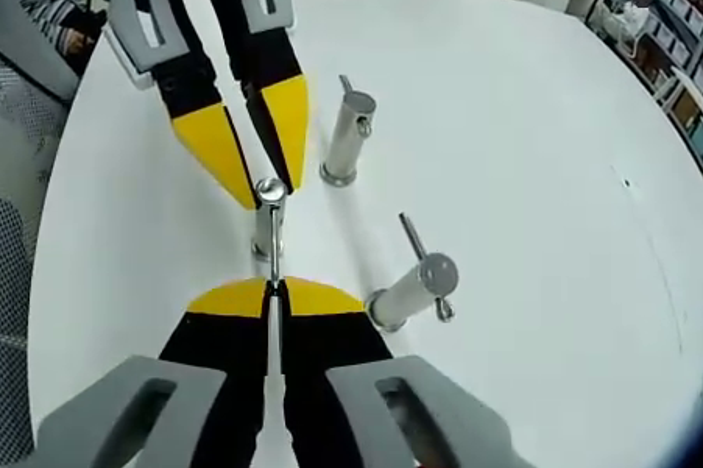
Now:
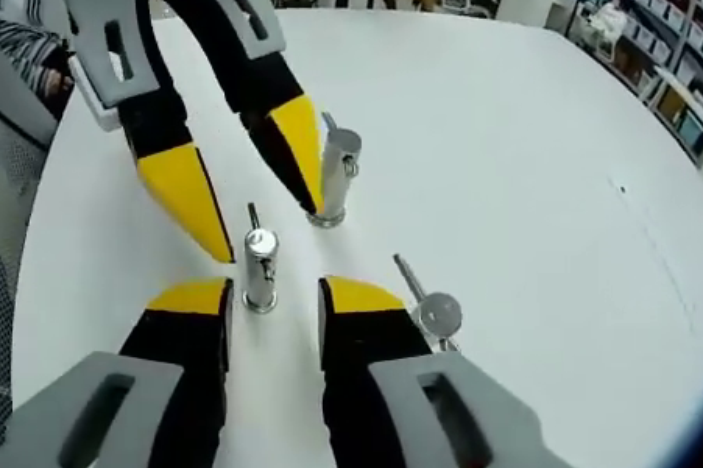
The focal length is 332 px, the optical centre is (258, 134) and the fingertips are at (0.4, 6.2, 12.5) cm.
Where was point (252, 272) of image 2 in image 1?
[261, 220]
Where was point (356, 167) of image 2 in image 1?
[369, 129]
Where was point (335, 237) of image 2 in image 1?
[346, 196]
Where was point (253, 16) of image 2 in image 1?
out of view
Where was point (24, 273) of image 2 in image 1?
[42, 232]
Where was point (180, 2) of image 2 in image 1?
out of view
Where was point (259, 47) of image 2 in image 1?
[266, 21]
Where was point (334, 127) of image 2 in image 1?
[350, 89]
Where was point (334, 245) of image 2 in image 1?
[344, 204]
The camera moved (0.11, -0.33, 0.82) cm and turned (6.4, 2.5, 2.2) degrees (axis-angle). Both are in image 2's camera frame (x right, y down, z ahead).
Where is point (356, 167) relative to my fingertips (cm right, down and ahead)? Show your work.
In image 1: (369, 129)
Lens distortion: small
Corrected for the turn = (369, 129) rotated by (-6.4, -2.5, -2.2) degrees = (354, 162)
Disparity in y = 162 - 167 = -5 px, too small to triangulate
Depth: about 16.2 cm
Right of the camera = (x - centre x) * depth / focal length = (356 - 258) * 16.2 / 332 = 4.8 cm
Down from the camera = (y - centre y) * depth / focal length = (167 - 134) * 16.2 / 332 = 1.6 cm
From the fingertips = (right, down, depth) - fingertips = (4.8, 1.6, 16.2) - (0.4, 6.2, 12.5) = (4.4, -4.6, 3.7) cm
If I closed now, would that point be between the fingertips? no
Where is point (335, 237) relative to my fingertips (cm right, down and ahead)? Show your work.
In image 1: (346, 196)
Lens distortion: small
Corrected for the turn = (346, 196) rotated by (-6.4, -2.5, -2.2) degrees = (336, 231)
Disparity in y = 231 - 237 = -6 px, too small to triangulate
Depth: about 19.4 cm
Right of the camera: about 4.8 cm
Down from the camera: about 6.4 cm
From the fingertips = (right, down, depth) - fingertips = (4.8, 6.4, 19.4) - (0.4, 6.2, 12.5) = (4.4, 0.2, 6.9) cm
If I closed now, would that point be between the fingertips? no
